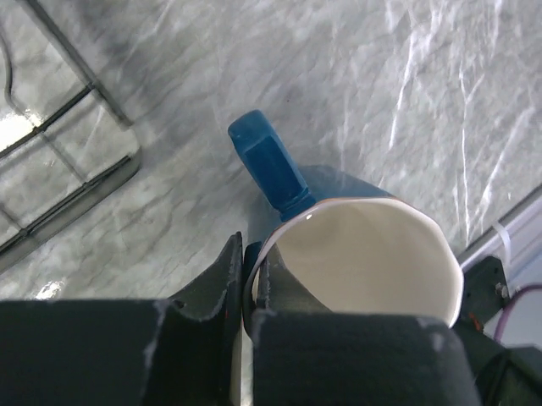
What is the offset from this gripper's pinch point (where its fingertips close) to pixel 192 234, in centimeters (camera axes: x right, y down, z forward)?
(-4.3, 0.1, 6.2)

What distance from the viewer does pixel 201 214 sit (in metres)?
0.211

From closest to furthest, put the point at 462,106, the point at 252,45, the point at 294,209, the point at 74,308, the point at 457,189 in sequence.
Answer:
the point at 74,308 < the point at 294,209 < the point at 252,45 < the point at 462,106 < the point at 457,189

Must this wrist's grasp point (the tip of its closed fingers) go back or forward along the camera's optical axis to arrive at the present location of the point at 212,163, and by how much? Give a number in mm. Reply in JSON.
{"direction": "forward", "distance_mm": 56}

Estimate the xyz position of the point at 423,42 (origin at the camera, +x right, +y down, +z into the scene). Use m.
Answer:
(0.114, -0.120, 0.243)

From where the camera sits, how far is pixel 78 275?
0.191 meters

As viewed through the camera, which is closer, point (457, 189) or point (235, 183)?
point (235, 183)

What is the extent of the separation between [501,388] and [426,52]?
0.248m

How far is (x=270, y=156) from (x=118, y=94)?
11.1 centimetres

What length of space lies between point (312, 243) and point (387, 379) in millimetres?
164

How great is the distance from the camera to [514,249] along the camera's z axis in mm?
344

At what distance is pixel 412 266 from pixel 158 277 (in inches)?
5.87

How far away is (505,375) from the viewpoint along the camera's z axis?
0.235m

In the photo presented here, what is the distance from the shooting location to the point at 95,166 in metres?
0.181

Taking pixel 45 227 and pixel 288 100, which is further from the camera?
pixel 288 100

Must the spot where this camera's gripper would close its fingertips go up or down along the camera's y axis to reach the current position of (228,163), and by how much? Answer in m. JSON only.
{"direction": "up", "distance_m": 0.044}

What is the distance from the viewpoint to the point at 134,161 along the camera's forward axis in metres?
0.188

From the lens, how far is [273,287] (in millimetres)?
88

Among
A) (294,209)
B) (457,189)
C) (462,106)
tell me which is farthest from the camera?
(457,189)

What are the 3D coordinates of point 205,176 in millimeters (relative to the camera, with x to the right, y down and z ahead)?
(-40, -18, 206)

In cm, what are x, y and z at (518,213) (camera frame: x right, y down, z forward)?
(25.6, 0.9, 33.7)

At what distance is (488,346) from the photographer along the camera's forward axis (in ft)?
0.873

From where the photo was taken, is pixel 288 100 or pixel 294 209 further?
pixel 288 100

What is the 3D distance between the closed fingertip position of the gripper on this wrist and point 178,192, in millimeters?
77

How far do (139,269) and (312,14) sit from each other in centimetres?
19.2

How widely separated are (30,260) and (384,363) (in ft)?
0.680

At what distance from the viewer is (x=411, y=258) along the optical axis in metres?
0.143
